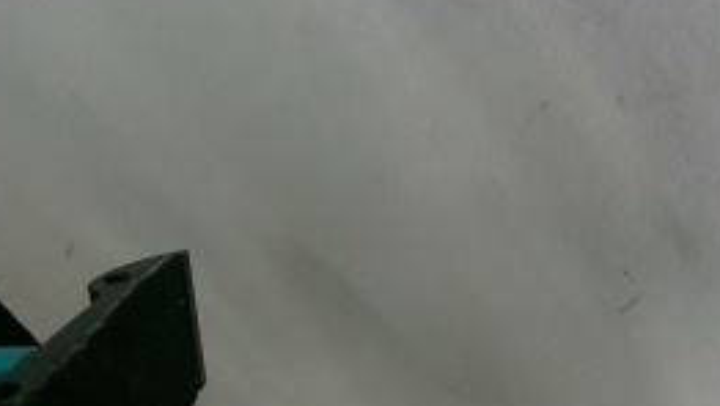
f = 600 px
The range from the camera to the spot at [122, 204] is 11.3cm.
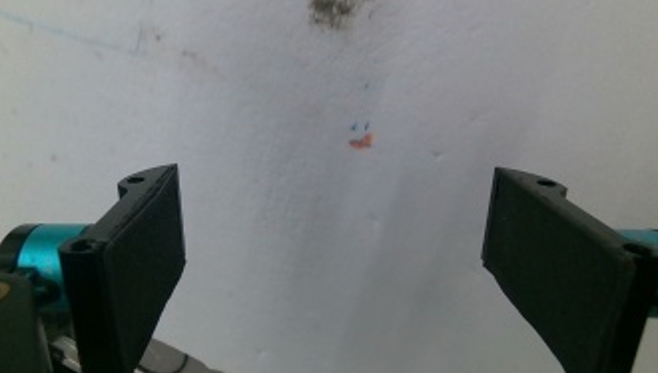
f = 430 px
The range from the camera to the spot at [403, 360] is 19.2cm.
